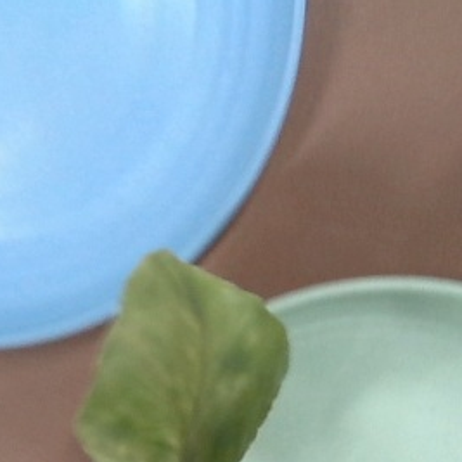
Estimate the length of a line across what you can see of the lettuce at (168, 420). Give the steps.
Physical span ≈ 4.1 cm
Opposite edges: (86, 400), (252, 442)
Span in the image = √((252 - 86)² + (442 - 400)²) = 171 px
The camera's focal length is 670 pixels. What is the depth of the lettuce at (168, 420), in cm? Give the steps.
Depth = focal length × physical span / span in the image = 670 × 4.1 / 171 = 16.1 cm
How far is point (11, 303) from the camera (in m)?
0.210
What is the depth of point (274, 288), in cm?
22.2
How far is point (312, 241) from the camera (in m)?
0.218
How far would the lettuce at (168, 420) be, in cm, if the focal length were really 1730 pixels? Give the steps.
Depth = focal length × physical span / span in the image = 1730 × 4.1 / 171 = 41.5 cm
